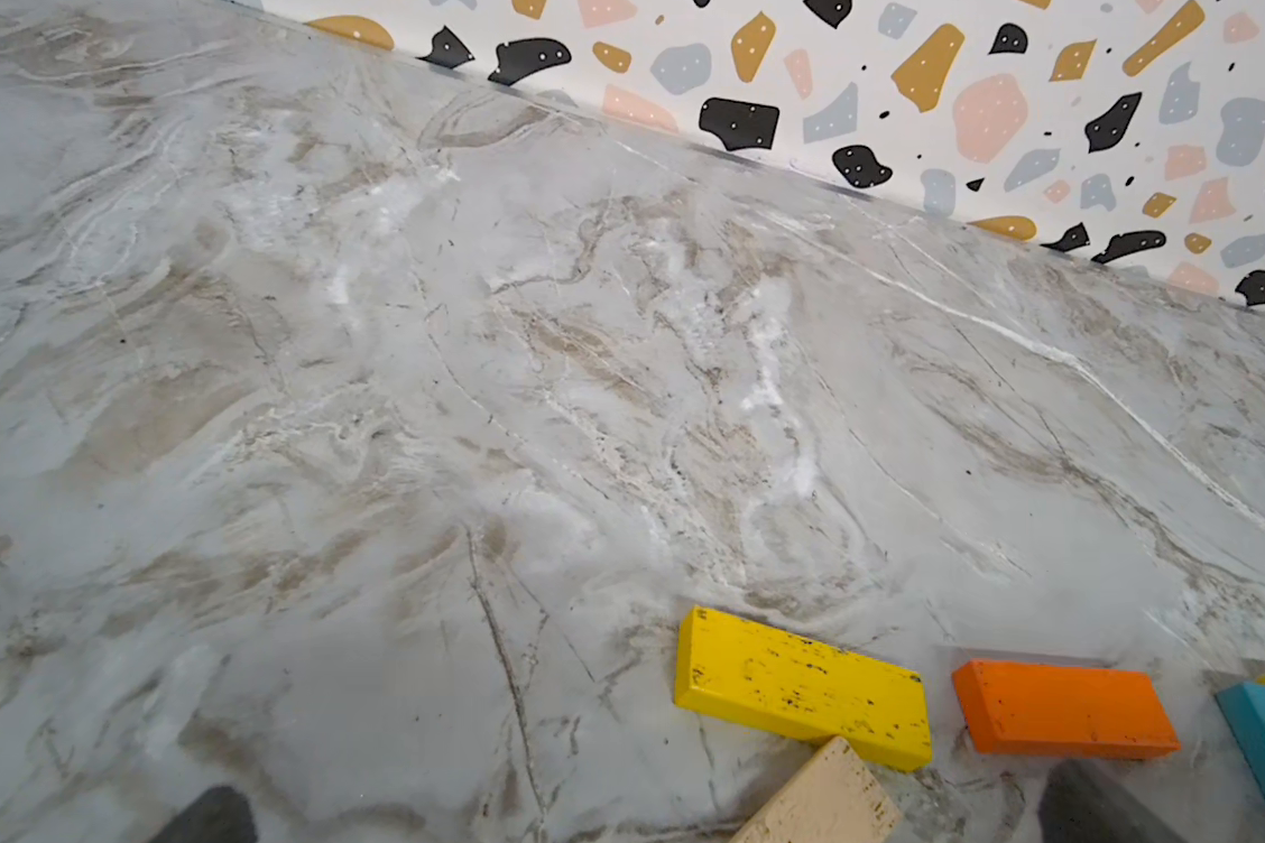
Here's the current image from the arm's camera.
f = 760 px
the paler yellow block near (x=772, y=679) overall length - 93 millimeters
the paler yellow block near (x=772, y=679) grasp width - 33 millimeters
